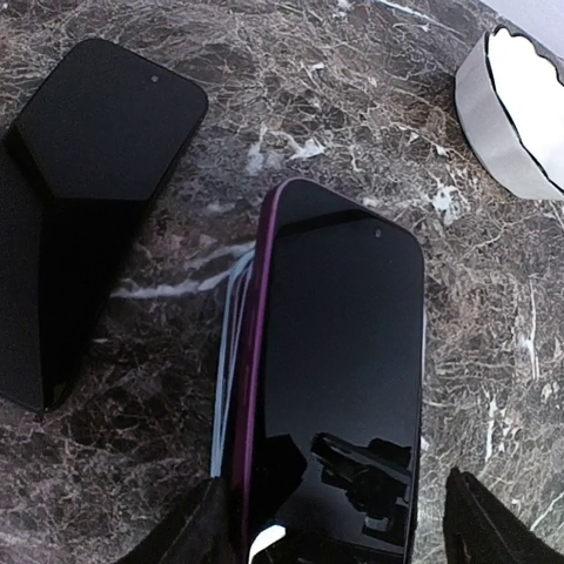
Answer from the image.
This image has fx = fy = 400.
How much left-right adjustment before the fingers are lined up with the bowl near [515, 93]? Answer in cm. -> That's 14.6 cm to the right.
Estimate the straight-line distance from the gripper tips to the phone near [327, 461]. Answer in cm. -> roughly 1.3 cm
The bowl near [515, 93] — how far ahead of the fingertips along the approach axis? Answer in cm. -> 25.3 cm forward.
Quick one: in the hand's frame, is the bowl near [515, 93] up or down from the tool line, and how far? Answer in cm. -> Shift 11.5 cm up.
